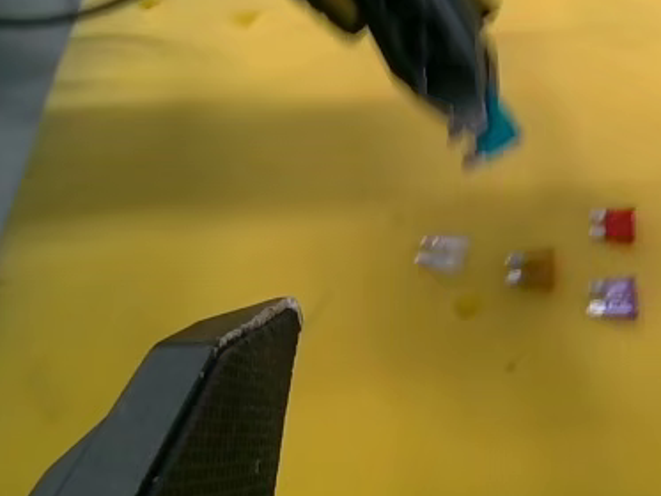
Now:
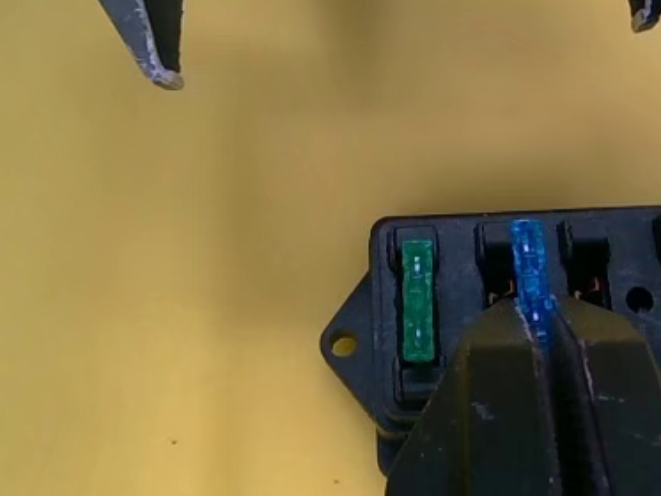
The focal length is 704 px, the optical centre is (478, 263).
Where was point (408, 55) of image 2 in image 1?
[356, 442]
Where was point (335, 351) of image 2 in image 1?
out of view
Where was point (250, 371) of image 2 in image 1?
out of view
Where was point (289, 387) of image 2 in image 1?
out of view
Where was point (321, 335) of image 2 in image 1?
out of view
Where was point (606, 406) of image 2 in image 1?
on the gripper
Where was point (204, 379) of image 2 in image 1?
out of view
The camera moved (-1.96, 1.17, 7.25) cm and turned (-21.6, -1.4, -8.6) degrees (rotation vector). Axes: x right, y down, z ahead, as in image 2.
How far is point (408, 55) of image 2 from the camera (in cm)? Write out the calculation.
Same point in image 1: (356, 442)
Lens distortion: small
Corrected for the turn = (356, 442) rotated by (21.6, 1.4, 8.6) degrees = (371, 155)
Parallax in y = 155 − 55 = 100 px
Pixels from centre = 155 − 263 = -108 px
Depth = (focal length × move down − pixels from centre × move ahead) / parallax = (704 × 1.17 − (-108) × 7.25) / 100 = (823.68 − (-783)) / 100 = 1606.68 / 100 = 16.1 cm
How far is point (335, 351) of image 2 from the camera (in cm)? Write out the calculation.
Same point in image 1: out of view, so can't triangulate
Estimated depth ≈ 13.3 cm
